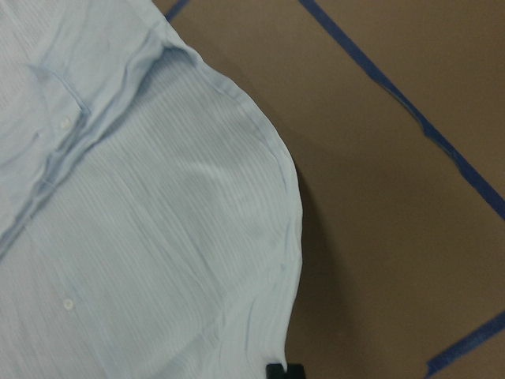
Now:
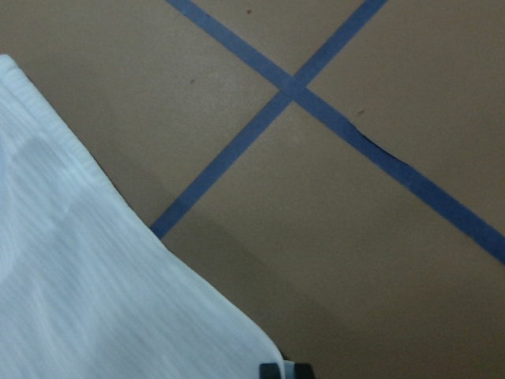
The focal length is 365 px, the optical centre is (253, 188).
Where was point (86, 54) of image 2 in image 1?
out of view
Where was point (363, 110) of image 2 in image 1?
out of view
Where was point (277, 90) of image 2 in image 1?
out of view
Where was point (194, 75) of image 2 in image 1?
out of view
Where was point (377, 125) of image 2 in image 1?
out of view
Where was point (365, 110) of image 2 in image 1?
out of view
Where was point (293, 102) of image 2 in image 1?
out of view
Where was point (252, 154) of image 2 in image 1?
out of view
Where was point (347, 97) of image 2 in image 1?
out of view
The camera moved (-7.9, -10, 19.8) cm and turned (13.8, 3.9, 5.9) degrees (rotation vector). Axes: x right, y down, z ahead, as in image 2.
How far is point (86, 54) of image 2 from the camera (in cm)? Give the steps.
Match in image 1: out of view, so can't triangulate
Depth: about 24.7 cm
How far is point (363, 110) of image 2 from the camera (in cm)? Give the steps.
Match in image 1: out of view, so can't triangulate
Depth: about 18.7 cm
